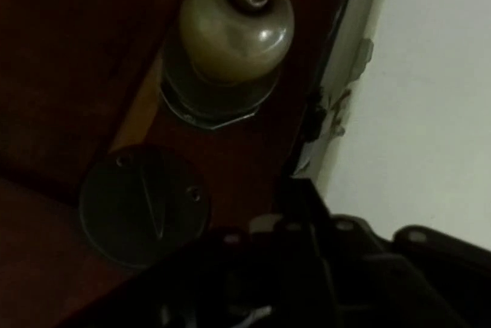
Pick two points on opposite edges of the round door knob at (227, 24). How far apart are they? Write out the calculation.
Real size ≈ 5.0 cm
Opposite edges: (180, 35), (292, 11)
Size in pixels = sqrt((292 - 180)^2 + (35 - 11)^2) = 115 px
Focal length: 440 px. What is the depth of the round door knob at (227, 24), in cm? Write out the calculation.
Depth = focal length * real size / size in pixels = 440 * 5.0 / 115 = 19.1 cm
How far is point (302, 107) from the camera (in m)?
0.267
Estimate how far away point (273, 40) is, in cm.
19.3
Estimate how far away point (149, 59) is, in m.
0.270
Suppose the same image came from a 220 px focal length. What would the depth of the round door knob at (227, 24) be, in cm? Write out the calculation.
Depth = focal length * real size / size in pixels = 220 * 5.0 / 115 = 9.6 cm
